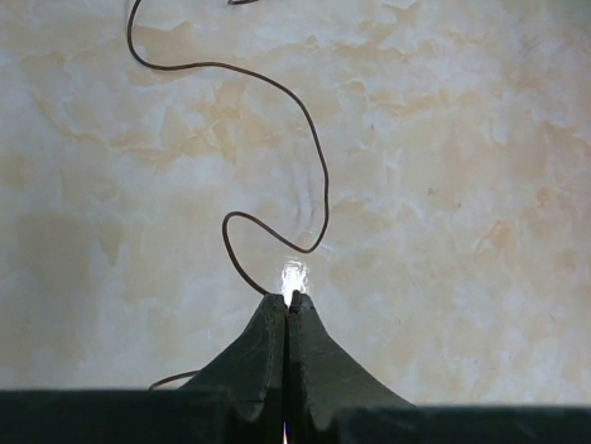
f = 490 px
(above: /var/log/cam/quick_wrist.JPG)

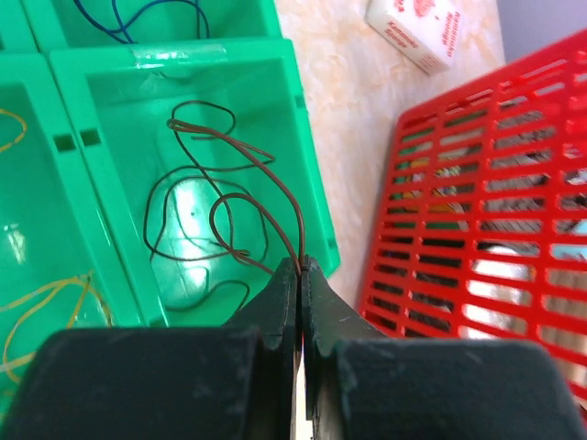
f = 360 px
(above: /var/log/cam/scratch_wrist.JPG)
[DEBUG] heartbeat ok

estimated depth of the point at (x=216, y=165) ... 10.2 in
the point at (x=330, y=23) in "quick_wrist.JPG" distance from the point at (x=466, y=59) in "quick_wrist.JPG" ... 3.9 in
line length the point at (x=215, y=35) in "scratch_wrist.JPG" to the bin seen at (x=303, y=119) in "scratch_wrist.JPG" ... 3.8 in
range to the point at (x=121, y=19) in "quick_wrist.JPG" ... 9.5 in
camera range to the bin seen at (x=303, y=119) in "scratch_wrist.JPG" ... 8.3 in
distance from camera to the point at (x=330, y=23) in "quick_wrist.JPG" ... 11.3 in
